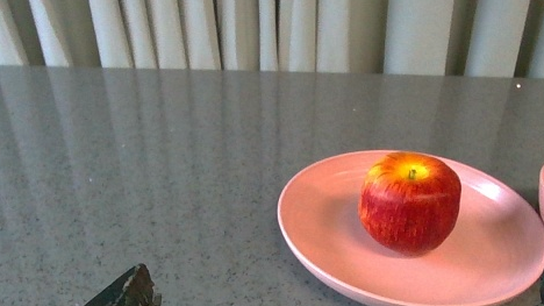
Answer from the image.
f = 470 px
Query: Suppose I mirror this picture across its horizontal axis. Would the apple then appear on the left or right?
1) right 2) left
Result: 1) right
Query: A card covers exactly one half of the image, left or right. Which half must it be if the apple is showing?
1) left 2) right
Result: 1) left
